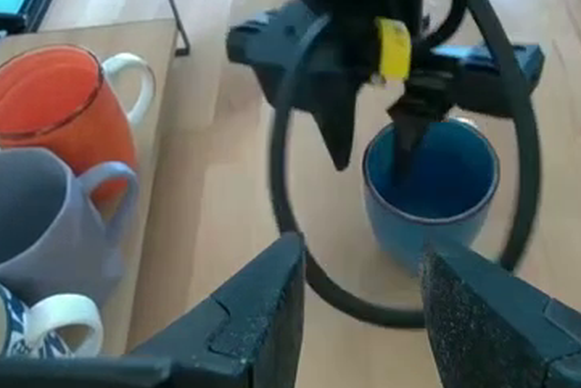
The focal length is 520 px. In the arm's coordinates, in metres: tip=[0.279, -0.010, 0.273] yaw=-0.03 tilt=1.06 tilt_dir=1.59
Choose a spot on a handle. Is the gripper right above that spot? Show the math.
Handle: at (66, 309)
Spot straight below the gripper: below the image
Error right in the image ≈ -0.149 m
Error up in the image ≈ 0.058 m
Image right, in the arm's axes = (cos(yaw), sin(yaw)) = (cos(-0.03), sin(-0.03)) = (1.000, -0.030)
Image up, in the arm's axes = (-sin(yaw), cos(yaw)) = (0.030, 1.000)
Move = error right × image right + error up × image up = -0.149 × (1.000, -0.030) + 0.058 × (0.030, 1.000) = (-0.147, 0.062) m
Target = tip + move = (0.279, -0.010) + (-0.147, 0.062) = (0.132, 0.052) m
Distance to move = √((-0.147)² + 0.062²) = 0.160 m
Lined up (within 0.02 m)? 0.160 ≥ 0.02, so no
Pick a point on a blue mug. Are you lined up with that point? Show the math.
Blue mug: at (430, 205)
Spot straight below the gripper: below the image
Error right in the image ≈ 0.058 m
Error up in the image ≈ 0.175 m
Image right, in the arm's axes = (cos(yaw), sin(yaw)) = (cos(-0.03), sin(-0.03)) = (1.000, -0.030)
Image up, in the arm's axes = (-sin(yaw), cos(yaw)) = (0.030, 1.000)
Move = error right × image right + error up × image up = 0.058 × (1.000, -0.030) + 0.175 × (0.030, 1.000) = (0.063, 0.173) m
Target = tip + move = (0.279, -0.010) + (0.063, 0.173) = (0.342, 0.163) m
Distance to move = √(0.063² + 0.173²) = 0.184 m
Lined up (within 0.02 m)? 0.184 ≥ 0.02, so no
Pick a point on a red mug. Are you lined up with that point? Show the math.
Red mug: at (47, 105)
Spot straight below the gripper: below the image
Error right in the image ≈ -0.216 m
Error up in the image ≈ 0.218 m
Image right, in the arm's axes = (cos(yaw), sin(yaw)) = (cos(-0.03), sin(-0.03)) = (1.000, -0.030)
Image up, in the arm's axes = (-sin(yaw), cos(yaw)) = (0.030, 1.000)
Move = error right × image right + error up × image up = -0.216 × (1.000, -0.030) + 0.218 × (0.030, 1.000) = (-0.209, 0.224) m
Target = tip + move = (0.279, -0.010) + (-0.209, 0.224) = (0.070, 0.214) m
Distance to move = √((-0.209)² + 0.224²) = 0.306 m
Lined up (within 0.02 m)? 0.306 ≥ 0.02, so no
